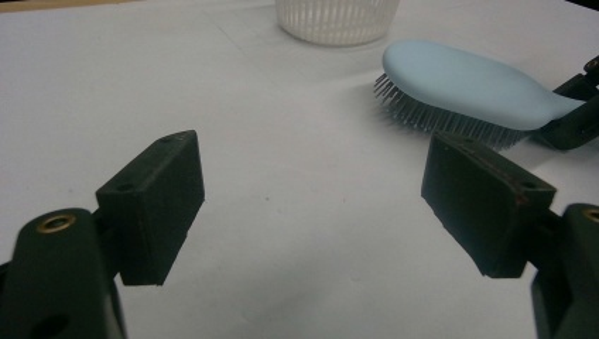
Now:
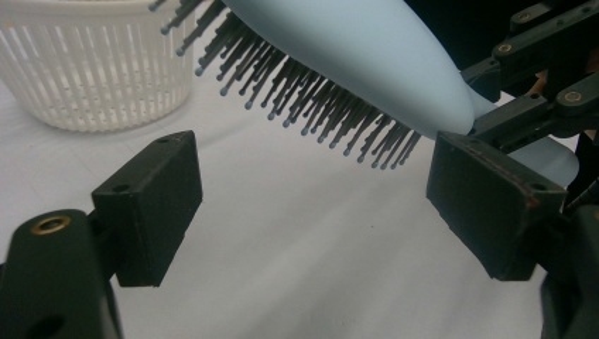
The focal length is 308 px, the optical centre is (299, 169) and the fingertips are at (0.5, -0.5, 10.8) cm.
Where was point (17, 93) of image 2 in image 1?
[279, 16]
